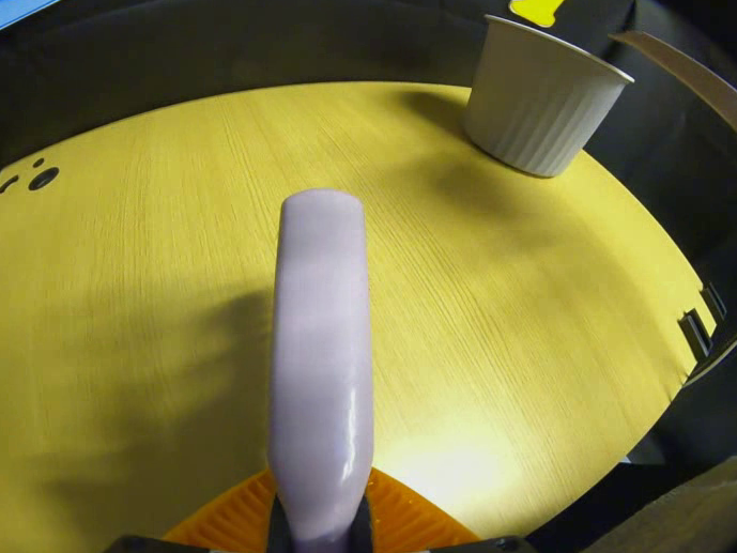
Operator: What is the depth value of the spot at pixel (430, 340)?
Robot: I'd say 244 millimetres.
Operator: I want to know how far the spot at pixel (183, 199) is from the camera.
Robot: Somewhere near 286 millimetres.
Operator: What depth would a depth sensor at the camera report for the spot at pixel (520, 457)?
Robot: Close to 200 millimetres.
